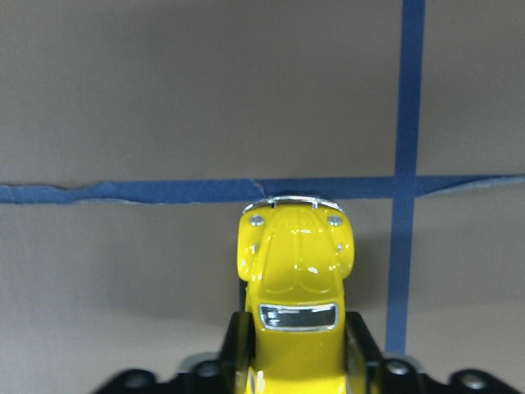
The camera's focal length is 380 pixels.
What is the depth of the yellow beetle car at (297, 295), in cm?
14.1
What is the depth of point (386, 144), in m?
0.168
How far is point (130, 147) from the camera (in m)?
0.160
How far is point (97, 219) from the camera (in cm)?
16.4
